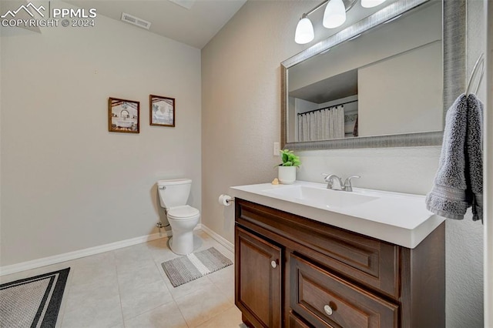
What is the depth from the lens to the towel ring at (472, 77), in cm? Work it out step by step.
Opposite edges: (482, 53), (467, 96)
True size parallel to the image plane ~ 11.6 cm
Apparent size = sqrt((482 - 467)**2 + (96 - 53)**2) = 46 px
Focal length ~ 200 px
Depth = focal length * true size / apparent size = 200 * 11.6 / 46 = 50.4 cm
